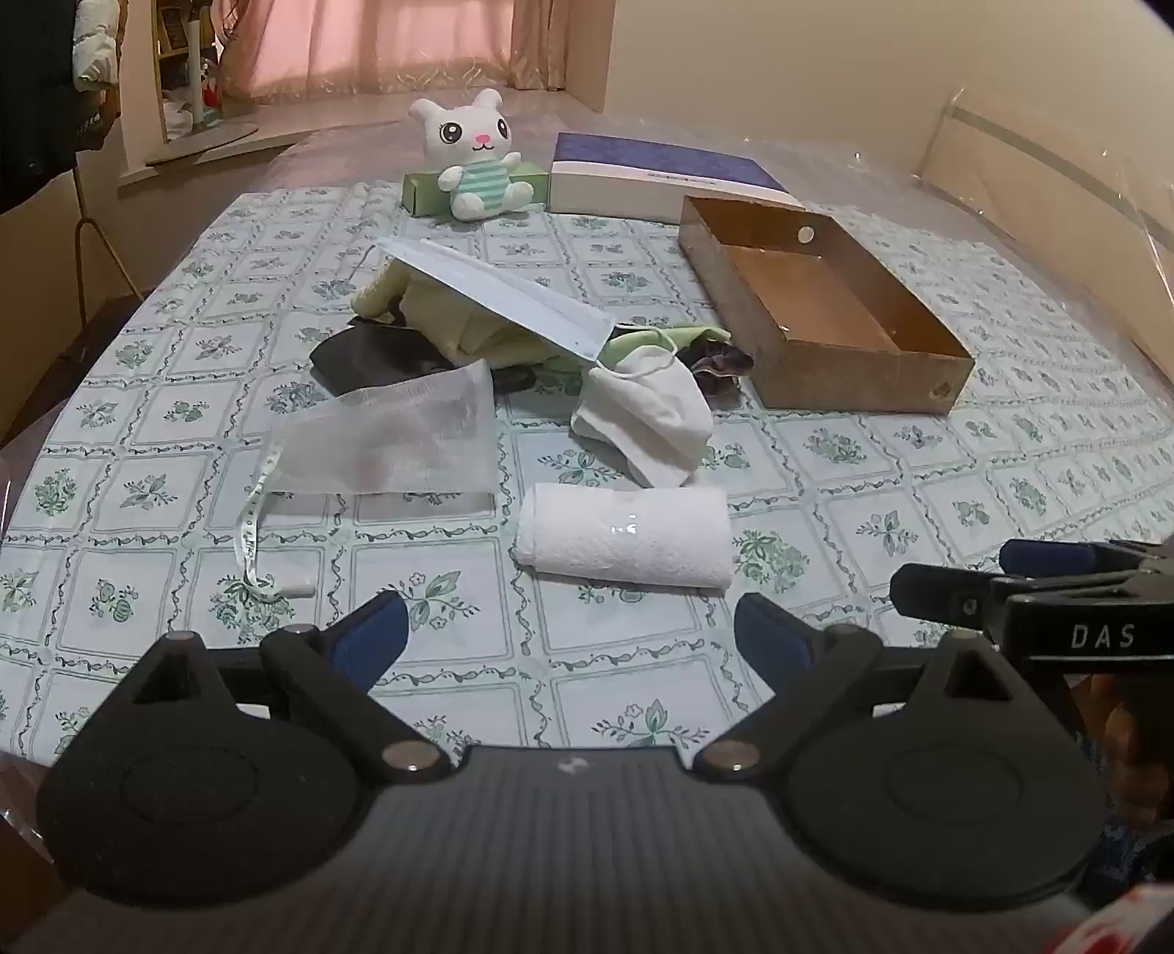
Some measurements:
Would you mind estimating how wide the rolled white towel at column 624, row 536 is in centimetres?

5.2 centimetres

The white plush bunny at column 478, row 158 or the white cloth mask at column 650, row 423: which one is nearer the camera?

The white cloth mask

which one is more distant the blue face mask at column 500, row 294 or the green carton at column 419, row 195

The green carton

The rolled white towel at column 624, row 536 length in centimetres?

11.8 centimetres

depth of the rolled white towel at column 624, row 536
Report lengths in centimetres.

29.0 centimetres

